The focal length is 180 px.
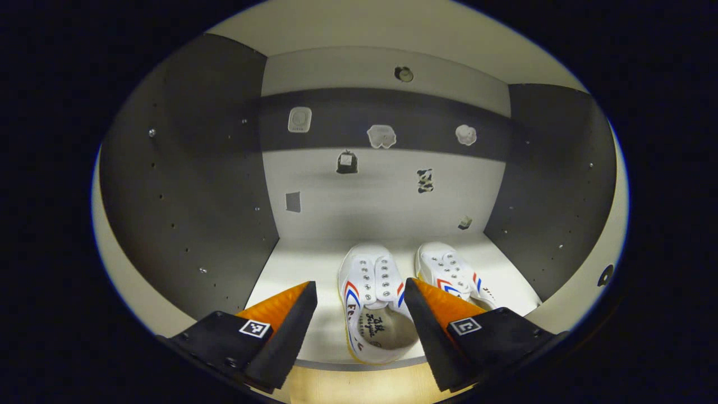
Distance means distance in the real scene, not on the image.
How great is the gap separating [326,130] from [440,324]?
294mm

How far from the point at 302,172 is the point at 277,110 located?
131mm

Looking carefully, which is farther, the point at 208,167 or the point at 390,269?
the point at 390,269

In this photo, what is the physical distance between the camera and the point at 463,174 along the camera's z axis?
0.303 meters

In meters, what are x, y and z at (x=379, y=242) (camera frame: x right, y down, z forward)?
(0.045, 0.088, 0.363)

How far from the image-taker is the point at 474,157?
0.286 m

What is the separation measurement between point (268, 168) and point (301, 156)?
67 mm

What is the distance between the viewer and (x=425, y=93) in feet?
0.741

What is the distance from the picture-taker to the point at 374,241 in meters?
0.365

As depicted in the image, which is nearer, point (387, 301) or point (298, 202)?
point (387, 301)

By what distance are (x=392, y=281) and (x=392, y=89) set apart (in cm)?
32.2

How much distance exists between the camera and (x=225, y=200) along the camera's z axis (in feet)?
0.607

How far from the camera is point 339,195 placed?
1.039ft

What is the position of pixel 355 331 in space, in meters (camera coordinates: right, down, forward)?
(-0.002, 0.160, 0.153)

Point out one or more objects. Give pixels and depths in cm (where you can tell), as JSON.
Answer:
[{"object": "shelf", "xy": [303, 264], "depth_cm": 30.4}, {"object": "cabinet", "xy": [185, 185]}]

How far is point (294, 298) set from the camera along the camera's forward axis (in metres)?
0.110

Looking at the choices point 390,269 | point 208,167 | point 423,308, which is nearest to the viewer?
point 423,308

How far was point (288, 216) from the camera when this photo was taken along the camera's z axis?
0.335 m
